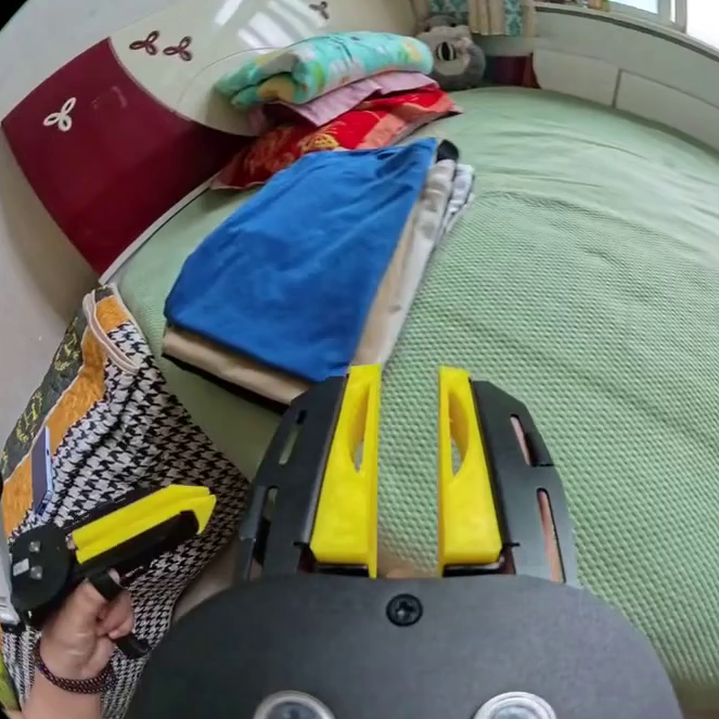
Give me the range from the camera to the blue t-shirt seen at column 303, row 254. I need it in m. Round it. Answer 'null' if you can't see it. 0.28 meters
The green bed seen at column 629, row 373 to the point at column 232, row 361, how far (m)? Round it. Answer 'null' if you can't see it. 0.37 meters
